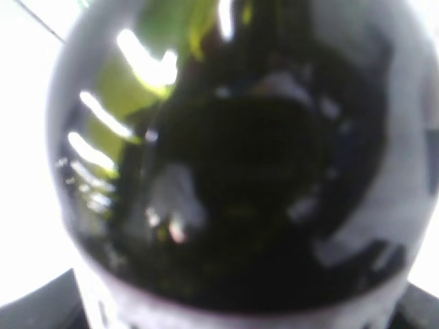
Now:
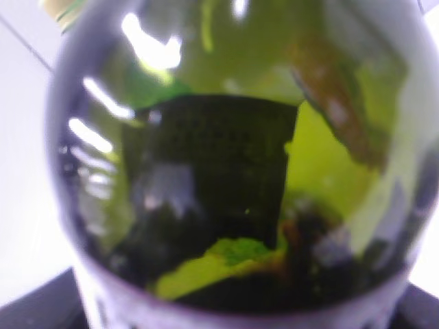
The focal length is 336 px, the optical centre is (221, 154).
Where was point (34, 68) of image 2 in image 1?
[21, 19]
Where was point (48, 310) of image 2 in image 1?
on the gripper
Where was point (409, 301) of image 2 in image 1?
on the gripper
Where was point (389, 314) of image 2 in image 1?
on the gripper
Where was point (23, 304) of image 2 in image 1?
on the gripper
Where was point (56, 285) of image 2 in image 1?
on the gripper
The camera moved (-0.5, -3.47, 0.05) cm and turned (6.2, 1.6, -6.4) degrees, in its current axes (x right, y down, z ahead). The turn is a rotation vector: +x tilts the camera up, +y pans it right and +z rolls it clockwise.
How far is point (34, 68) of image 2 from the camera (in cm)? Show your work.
In image 1: (21, 19)
Lens distortion: small
Corrected for the turn = (21, 19) rotated by (-6.2, -1.6, 6.4) degrees = (30, 37)
Shift in y = 37 - 68 = -31 px
Pixels from centre = 37 - 154 = -117 px
Depth = (focal length × move down - pixels from centre × move ahead) / shift = (336 × (-3.47) - (-117) × 0.05) / (-31) = (-1165.92 - (-5.85)) / (-31) = -1160.07 / (-31) = 37.4 cm
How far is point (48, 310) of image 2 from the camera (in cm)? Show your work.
In image 1: it moves with the camera, so can't triangulate
Depth ≈ 6.6 cm
